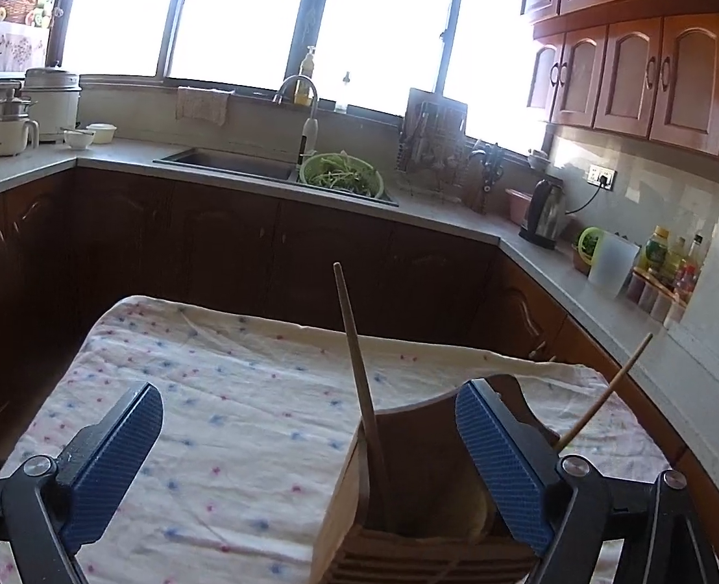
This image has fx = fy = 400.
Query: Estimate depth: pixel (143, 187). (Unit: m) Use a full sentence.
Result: The estimated depth of pixel (143, 187) from the camera is 1.09 meters.
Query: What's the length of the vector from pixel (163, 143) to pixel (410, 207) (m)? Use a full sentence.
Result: From pixel (163, 143) to pixel (410, 207) it is 1.07 meters.
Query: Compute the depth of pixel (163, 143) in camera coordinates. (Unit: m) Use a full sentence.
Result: In this image, the depth of pixel (163, 143) is roughly 1.48 meters.
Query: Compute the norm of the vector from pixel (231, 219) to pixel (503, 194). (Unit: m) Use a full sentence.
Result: The distance of pixel (231, 219) from pixel (503, 194) is about 1.14 meters.
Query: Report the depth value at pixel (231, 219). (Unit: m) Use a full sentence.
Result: From the look of it, pixel (231, 219) is 1.17 meters from the camera.
